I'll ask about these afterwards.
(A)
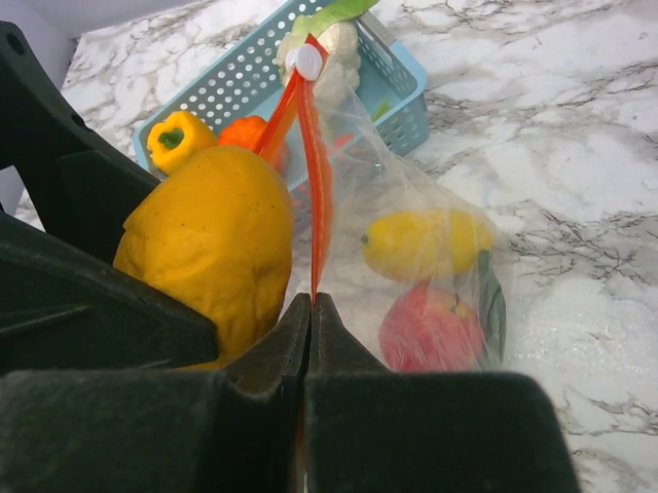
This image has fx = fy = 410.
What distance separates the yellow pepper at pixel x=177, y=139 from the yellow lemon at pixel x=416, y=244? 30.7 centimetres
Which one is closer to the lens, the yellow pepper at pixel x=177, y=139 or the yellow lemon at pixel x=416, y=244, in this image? the yellow lemon
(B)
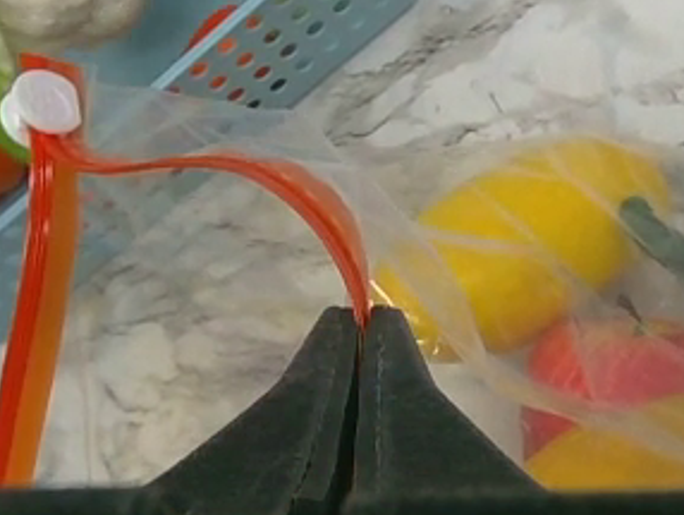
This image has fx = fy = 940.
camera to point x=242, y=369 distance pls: 42.2 centimetres
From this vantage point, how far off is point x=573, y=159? 32.4 centimetres
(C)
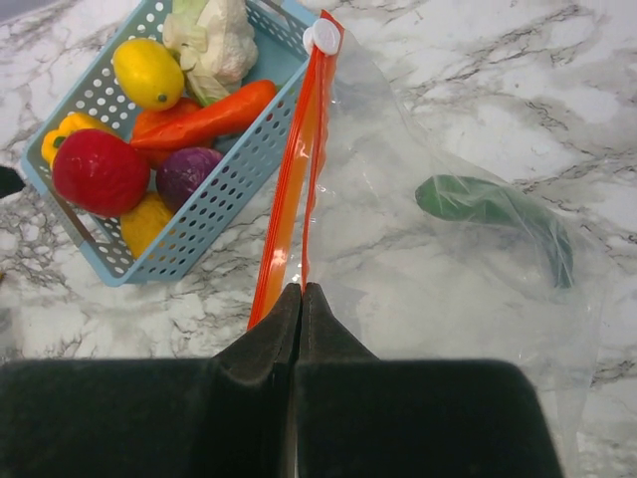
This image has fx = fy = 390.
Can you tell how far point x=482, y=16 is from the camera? 37.1 centimetres
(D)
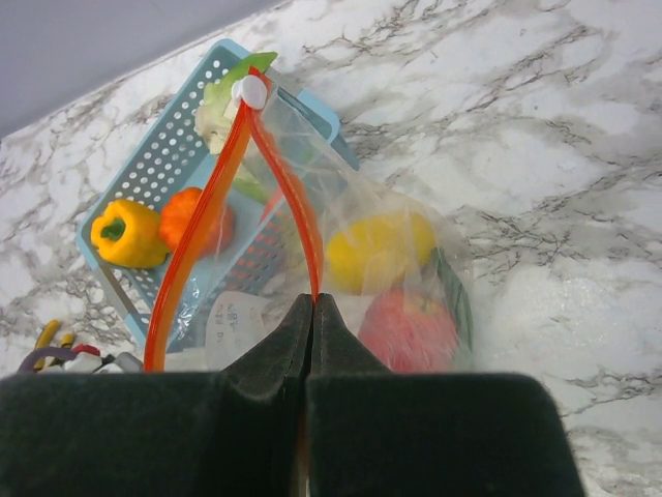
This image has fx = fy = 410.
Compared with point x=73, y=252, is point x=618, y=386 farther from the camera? no
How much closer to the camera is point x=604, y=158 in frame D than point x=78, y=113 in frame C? 6.1 centimetres
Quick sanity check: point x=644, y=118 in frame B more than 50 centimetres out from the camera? no
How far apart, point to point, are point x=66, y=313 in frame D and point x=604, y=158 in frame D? 68.8 centimetres
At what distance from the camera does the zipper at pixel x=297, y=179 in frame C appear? 15.9 centimetres
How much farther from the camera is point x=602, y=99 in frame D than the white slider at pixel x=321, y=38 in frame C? 19.0 centimetres
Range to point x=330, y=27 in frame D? 49.7 centimetres
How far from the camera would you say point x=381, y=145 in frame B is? 41.7 centimetres
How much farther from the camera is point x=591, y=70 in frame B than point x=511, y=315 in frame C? 6.5 centimetres
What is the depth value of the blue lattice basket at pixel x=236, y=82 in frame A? 48.6 centimetres
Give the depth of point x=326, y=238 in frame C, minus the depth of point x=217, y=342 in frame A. 26.2 centimetres
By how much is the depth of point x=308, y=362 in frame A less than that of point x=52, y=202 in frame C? 29.7 centimetres
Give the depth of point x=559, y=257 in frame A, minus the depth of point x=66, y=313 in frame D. -24.1 centimetres
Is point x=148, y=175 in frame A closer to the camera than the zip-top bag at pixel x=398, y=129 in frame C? yes
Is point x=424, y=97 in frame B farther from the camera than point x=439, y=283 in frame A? yes
